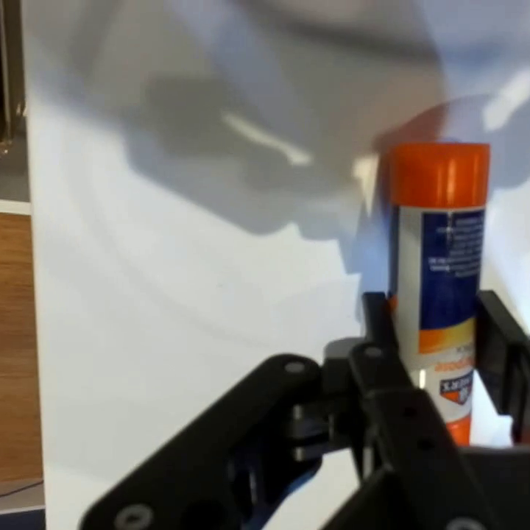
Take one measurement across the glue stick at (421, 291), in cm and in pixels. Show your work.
Physical span ≈ 2.5 cm
Endpoints: (389, 290), (476, 294)
Apparent span = √((476 − 389)² + (294 − 290)²) = 87 px
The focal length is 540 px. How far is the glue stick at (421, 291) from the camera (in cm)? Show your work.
Distance = focal length × physical span ÷ apparent span = 540 × 2.5 ÷ 87 = 15.5 cm
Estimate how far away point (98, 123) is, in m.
0.142
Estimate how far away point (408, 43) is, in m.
0.147
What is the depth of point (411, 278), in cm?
15.2
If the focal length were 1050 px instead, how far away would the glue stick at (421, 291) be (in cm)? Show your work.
Distance = focal length × physical span ÷ apparent span = 1050 × 2.5 ÷ 87 = 30.2 cm
